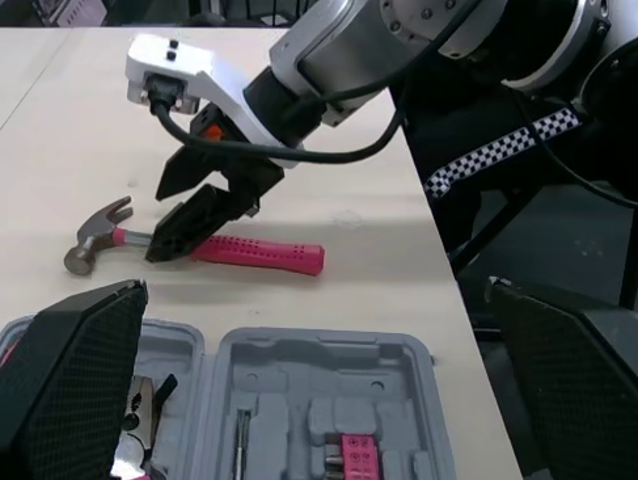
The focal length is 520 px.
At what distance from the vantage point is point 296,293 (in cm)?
37.3

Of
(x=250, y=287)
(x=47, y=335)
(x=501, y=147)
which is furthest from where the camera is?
(x=501, y=147)

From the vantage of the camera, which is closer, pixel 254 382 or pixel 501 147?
pixel 254 382

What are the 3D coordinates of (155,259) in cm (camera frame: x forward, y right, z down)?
(36.4, -11.8, 1.3)

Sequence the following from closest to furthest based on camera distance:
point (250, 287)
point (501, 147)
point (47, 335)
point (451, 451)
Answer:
point (47, 335) < point (451, 451) < point (250, 287) < point (501, 147)

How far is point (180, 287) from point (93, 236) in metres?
0.076

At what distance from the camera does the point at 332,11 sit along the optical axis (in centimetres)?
28.2

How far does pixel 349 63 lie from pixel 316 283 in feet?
0.525

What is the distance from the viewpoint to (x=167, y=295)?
1.194 feet

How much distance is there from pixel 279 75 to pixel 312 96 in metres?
0.022

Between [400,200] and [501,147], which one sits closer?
[400,200]

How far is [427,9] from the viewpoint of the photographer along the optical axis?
0.265 meters

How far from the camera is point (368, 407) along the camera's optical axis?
28.6cm

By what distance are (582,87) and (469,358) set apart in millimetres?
175

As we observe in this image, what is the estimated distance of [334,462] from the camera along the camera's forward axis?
26.2cm

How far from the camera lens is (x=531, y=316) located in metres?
0.090

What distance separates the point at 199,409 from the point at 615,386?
0.236 metres

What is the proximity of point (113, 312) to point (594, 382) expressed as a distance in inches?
2.85

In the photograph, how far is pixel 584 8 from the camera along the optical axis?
28.7 centimetres

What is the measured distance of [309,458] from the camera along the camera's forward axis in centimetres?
26.8

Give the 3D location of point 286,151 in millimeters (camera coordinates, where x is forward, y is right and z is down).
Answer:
(299, -19, -51)

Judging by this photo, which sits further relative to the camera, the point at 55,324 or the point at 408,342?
the point at 408,342

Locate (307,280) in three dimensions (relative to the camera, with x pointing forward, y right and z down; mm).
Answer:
(382, -9, 29)
